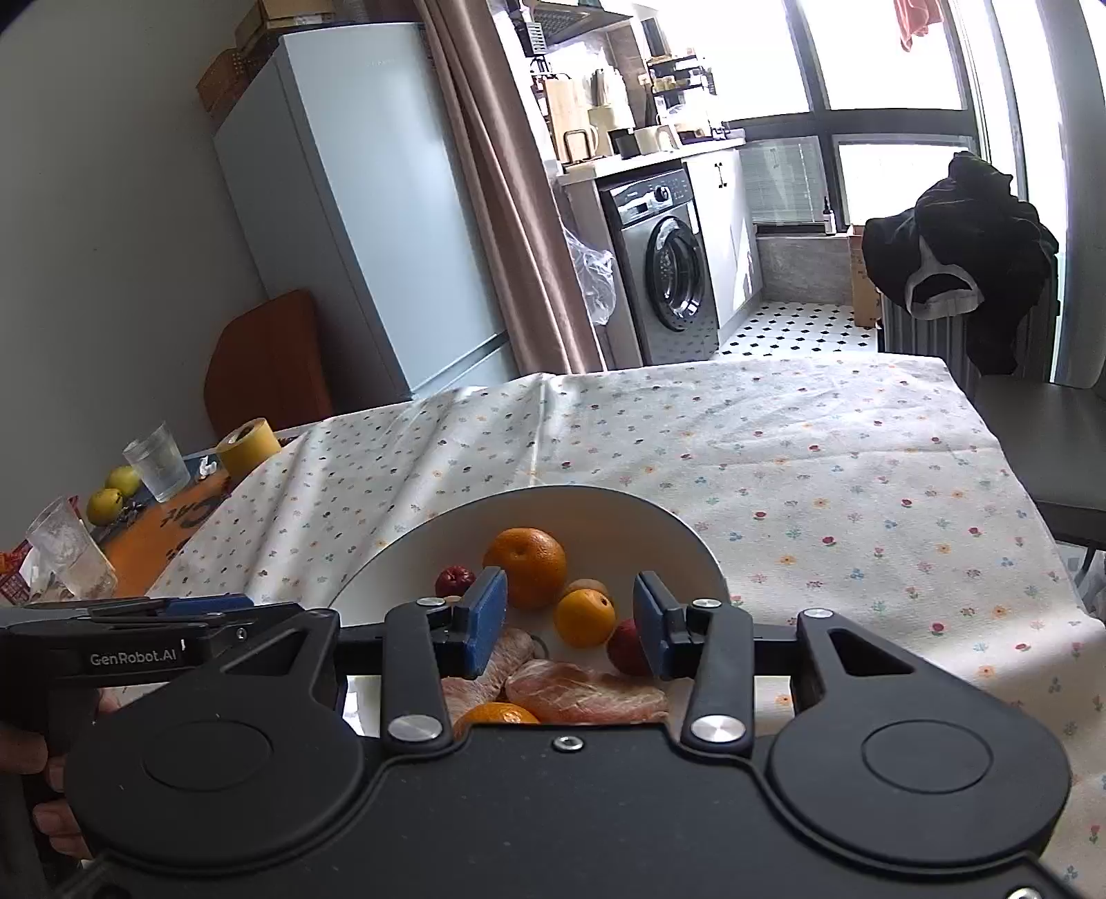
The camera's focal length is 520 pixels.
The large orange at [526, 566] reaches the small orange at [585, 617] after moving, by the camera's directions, 2.8 cm right, 1.9 cm down and 2.4 cm back.
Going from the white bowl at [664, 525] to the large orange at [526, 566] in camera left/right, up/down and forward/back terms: 6.7 cm left, 2.0 cm down and 0.3 cm forward.
